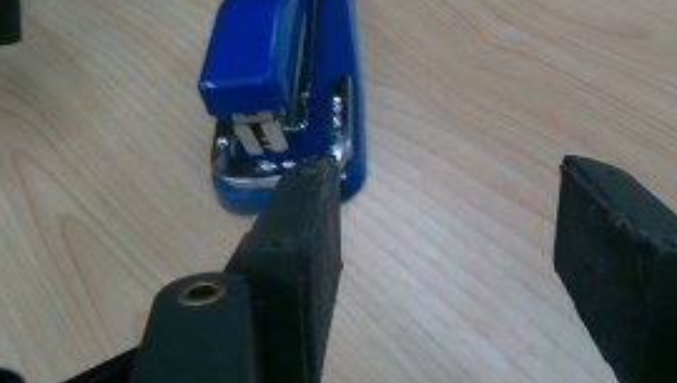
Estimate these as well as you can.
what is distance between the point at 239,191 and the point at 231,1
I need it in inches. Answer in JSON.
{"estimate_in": 2.6}
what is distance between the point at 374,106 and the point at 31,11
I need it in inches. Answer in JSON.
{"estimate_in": 8.1}
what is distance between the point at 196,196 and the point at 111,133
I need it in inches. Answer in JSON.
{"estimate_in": 2.3}
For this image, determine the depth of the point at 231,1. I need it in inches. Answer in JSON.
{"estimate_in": 7.4}
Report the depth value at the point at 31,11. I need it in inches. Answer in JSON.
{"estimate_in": 12.2}
